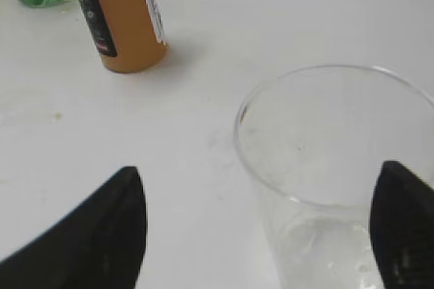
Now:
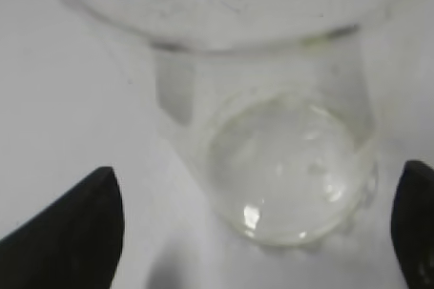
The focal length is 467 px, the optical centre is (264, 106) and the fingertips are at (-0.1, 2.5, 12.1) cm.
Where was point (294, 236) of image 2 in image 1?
out of view
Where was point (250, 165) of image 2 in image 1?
[311, 259]
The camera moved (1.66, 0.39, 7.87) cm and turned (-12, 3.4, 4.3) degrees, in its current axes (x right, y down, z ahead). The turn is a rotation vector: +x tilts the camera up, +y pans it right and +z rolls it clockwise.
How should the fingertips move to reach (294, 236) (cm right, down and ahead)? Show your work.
Match in image 1: out of view, so can't triangulate
Estimated depth ≈ 14.0 cm
Right of the camera = (x - centre x) * depth / focal length = (294 - 264) * 14.0 / 467 = 0.9 cm
Down from the camera = (y - centre y) * depth / focal length = (236 - 106) * 14.0 / 467 = 3.9 cm
Offset = (right, down, depth) - fingertips = (0.9, 3.9, 14.0) - (-0.1, 2.5, 12.1) = (1.0, 1.4, 1.9) cm
Between the fingers? no
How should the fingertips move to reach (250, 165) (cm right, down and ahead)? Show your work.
Match in image 1: (311, 259)
Lens distortion: small
Without the rotation = (311, 259) rotated by (12, -3.4, -4.3) degrees = (289, 153)
Shift in x = 289 - 250 = 39 px
Pixels from centre = 289 - 264 = 25 px
Depth = (focal length * move right - pixels from centre * move ahead) / shift = (467 * 1.66 - 25 * 7.87) / 39 = (775.22 - 196.75) / 39 = 578.47 / 39 = 14.8 cm
Right of the camera = (x - centre x) * depth / focal length = (250 - 264) * 14.8 / 467 = -0.4 cm
Down from the camera = (y - centre y) * depth / focal length = (165 - 106) * 14.8 / 467 = 1.9 cm
Offset = (right, down, depth) - fingertips = (-0.4, 1.9, 14.8) - (-0.1, 2.5, 12.1) = (-0.3, -0.6, 2.7) cm
Between the fingers? no
